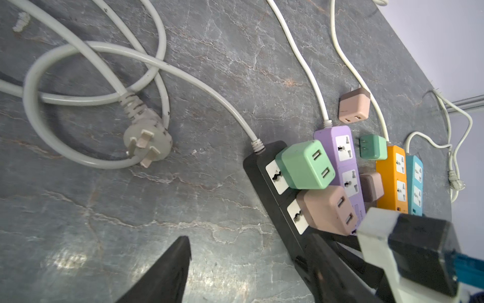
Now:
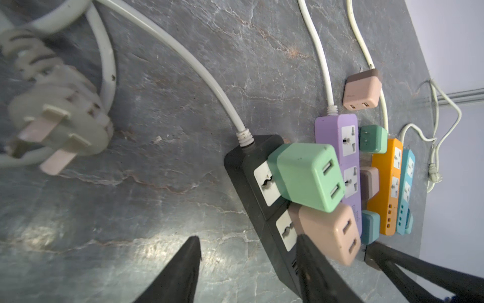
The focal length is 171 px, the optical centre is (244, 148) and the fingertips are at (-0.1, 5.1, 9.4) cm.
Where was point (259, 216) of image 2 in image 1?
[273, 204]
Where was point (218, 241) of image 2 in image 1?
[239, 230]
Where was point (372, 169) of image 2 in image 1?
[373, 173]
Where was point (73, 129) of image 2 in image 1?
[153, 143]
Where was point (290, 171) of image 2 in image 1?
[291, 162]
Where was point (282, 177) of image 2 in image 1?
[287, 169]
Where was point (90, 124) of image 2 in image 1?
[162, 140]
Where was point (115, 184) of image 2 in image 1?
[168, 182]
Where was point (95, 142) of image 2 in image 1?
[162, 151]
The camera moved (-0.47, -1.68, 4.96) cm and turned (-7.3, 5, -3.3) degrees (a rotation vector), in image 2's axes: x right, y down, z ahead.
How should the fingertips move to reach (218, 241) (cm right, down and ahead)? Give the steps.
Match in image 1: (239, 230)
Lens distortion: small
Without the rotation = (239, 230) rotated by (7.3, -5, 3.3) degrees = (221, 204)
Shift in y = 204 - 241 = -37 px
Pixels from centre = 204 - 148 = 56 px
Depth = (focal length * move down - pixels from centre * move ahead) / shift = (171 * (-1.68) - 56 * 4.96) / (-37) = (-287.28 - 277.76) / (-37) = -565.04 / (-37) = 15.3 cm
Right of the camera: about -2.3 cm
Down from the camera: about 7.7 cm
From the fingertips = (right, down, depth) - fingertips = (-2.3, 7.7, 15.3) - (-0.1, 5.1, 9.4) = (-2.2, 2.6, 5.9) cm
Would closing now pinch that exact spot? no
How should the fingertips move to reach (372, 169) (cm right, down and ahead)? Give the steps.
Match in image 1: (373, 173)
Lens distortion: small
Without the rotation = (373, 173) rotated by (7.3, -5, 3.3) degrees = (349, 157)
Shift in x = 349 - 372 = -23 px
Pixels from centre = 349 - 244 = 105 px
Depth = (focal length * move right - pixels from centre * move ahead) / shift = (171 * (-0.47) - 105 * 4.96) / (-23) = (-80.37 - 520.8) / (-23) = -601.17 / (-23) = 26.1 cm
Right of the camera: about 19.5 cm
Down from the camera: about 2.9 cm
From the fingertips = (right, down, depth) - fingertips = (19.5, 2.9, 26.1) - (-0.1, 5.1, 9.4) = (19.6, -2.2, 16.7) cm
Would closing now pinch that exact spot? no
